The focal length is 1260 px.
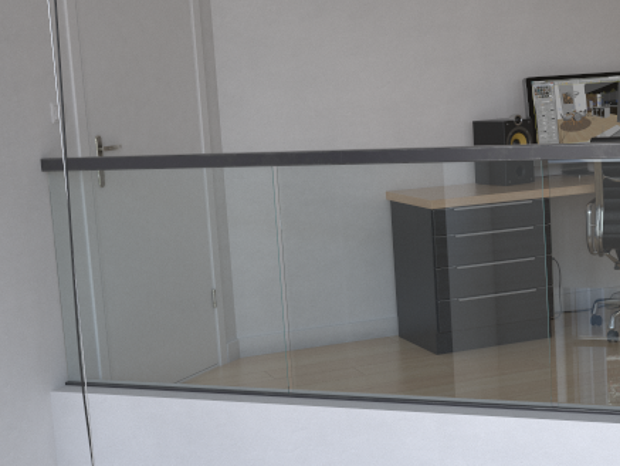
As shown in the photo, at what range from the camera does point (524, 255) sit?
4.15m

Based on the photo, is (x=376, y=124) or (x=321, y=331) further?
(x=376, y=124)

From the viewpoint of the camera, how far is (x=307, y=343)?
15.1ft

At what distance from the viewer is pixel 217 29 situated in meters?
6.09

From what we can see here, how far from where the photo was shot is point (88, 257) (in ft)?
16.3

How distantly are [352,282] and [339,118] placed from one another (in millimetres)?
1994

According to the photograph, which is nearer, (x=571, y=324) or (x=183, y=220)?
(x=571, y=324)

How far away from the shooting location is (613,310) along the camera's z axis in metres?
4.04

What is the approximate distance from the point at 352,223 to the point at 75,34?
1508mm

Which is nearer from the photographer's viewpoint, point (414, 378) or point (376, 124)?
point (414, 378)

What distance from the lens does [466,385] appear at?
4321mm

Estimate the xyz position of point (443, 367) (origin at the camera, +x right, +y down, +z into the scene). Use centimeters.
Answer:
(46, 47, 435)

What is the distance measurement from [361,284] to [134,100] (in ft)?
5.26

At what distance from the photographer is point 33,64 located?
195 inches

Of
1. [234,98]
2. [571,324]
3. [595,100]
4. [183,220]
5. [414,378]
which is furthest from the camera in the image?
[595,100]

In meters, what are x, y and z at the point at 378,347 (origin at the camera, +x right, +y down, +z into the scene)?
(0.24, 0.41, 4.46)

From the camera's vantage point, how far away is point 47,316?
5.02 metres

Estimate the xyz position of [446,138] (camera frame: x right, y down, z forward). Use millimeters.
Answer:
(707, -490, 6498)

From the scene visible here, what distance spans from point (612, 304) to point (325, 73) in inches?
103

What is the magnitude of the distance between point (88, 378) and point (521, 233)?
1.91 m

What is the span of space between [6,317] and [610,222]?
227 cm

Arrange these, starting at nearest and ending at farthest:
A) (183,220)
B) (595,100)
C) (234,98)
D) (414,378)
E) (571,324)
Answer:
(571,324)
(414,378)
(183,220)
(234,98)
(595,100)

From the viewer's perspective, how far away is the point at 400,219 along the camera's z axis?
4.34 metres
